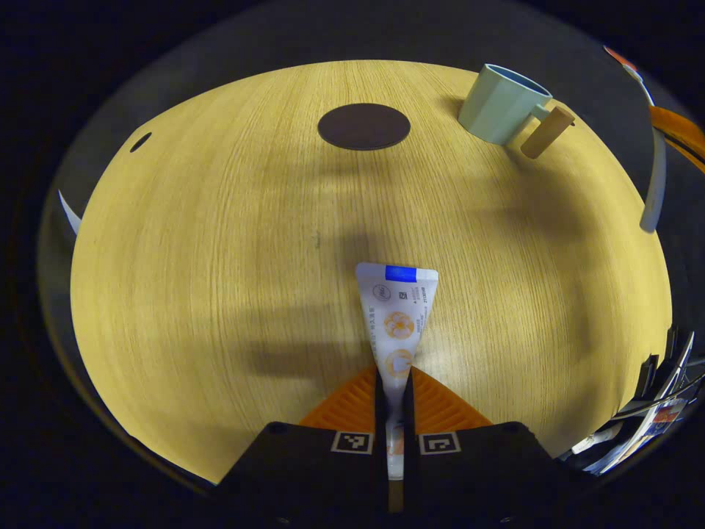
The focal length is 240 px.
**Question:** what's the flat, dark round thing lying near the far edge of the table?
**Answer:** looks like a coaster

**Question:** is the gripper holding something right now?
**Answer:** yes, it is

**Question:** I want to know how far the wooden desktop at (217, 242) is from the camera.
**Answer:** 18.6 cm

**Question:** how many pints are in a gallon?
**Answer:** 8 pints

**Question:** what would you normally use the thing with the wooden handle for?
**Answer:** drinking hot drinks

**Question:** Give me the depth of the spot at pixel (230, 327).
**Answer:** 16.7 cm

